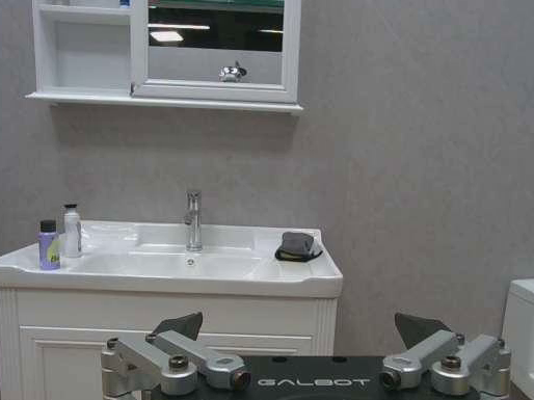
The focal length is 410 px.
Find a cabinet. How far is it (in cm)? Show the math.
Pixel: (82, 53)
Edges: (34, 43), (299, 43)
Span in pixels = 299 − 34 = 265 px
Real span ≈ 74.8 cm
Depth = focal length × real span / span in pixels = 410 × 74.8 / 265 = 115.7 cm
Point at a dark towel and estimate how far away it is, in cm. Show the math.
Pixel: (297, 246)
Edges: (278, 246), (321, 246)
Span in pixels = 321 − 278 = 43 px
Real span ≈ 12.8 cm
Depth = focal length × real span / span in pixels = 410 × 12.8 / 43 = 122.0 cm
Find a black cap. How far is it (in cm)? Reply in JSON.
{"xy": [48, 227], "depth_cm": 96.9}
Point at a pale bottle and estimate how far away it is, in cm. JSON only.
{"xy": [74, 234], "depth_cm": 110.1}
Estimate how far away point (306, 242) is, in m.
1.254
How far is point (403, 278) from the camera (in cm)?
139.0
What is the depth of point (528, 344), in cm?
127.0
